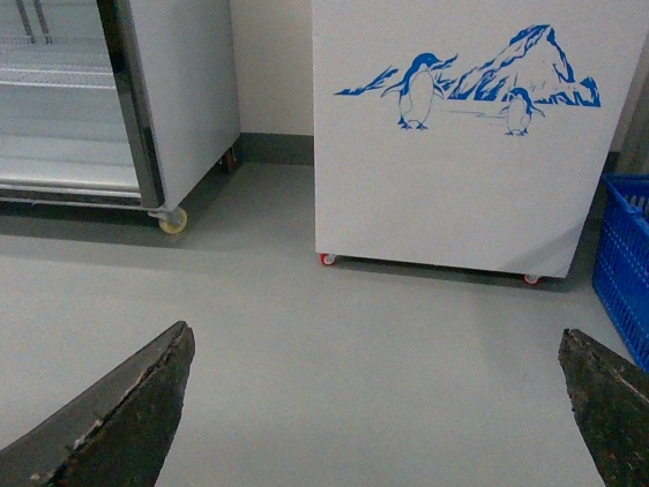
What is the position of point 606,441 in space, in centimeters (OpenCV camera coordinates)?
(5.2, 3.6, 8.3)

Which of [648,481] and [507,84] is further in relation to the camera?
[507,84]

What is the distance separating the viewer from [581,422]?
3.56 inches

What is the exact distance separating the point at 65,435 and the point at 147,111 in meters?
0.866

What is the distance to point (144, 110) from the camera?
83.9 centimetres

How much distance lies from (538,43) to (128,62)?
2.177 feet

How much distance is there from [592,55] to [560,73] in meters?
0.046

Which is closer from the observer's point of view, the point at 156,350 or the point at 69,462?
the point at 69,462

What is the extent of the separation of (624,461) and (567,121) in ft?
2.458

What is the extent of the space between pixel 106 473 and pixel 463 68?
0.748 metres

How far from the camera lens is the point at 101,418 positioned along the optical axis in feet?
0.229

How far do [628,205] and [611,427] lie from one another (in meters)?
0.828

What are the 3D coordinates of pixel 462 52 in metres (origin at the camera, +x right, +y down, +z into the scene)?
(0.210, -0.291, 0.696)

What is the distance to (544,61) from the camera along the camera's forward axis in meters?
0.676

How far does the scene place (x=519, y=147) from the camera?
0.749m

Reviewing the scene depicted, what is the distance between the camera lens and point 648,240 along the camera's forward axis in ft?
2.380

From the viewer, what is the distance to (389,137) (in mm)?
789

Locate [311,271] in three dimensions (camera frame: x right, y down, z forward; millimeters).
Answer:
(-27, 59, 961)

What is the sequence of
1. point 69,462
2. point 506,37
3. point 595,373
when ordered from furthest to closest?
1. point 506,37
2. point 595,373
3. point 69,462

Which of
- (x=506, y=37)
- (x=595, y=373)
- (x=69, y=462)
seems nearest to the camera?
(x=69, y=462)

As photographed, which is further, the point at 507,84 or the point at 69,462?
the point at 507,84

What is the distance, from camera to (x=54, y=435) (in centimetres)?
6.7

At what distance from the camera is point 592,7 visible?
632 millimetres
